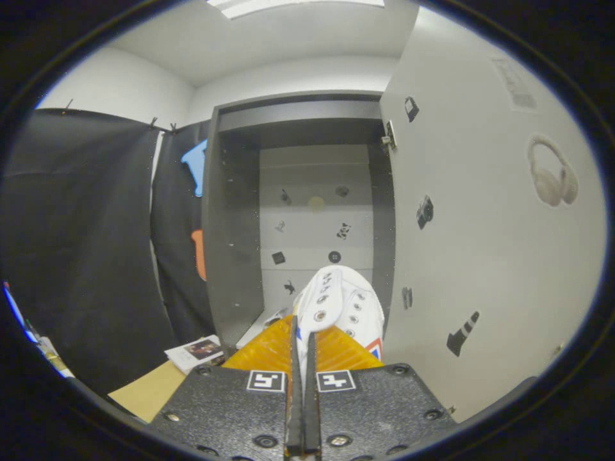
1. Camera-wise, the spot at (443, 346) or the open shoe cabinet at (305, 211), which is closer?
spot at (443, 346)
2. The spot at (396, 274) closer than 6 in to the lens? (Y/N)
N
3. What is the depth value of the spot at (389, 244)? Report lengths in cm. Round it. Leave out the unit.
41
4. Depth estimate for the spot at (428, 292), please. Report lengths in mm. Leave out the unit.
204
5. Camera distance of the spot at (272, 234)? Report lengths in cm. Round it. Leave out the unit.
61
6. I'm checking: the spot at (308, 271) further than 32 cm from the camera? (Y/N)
Y
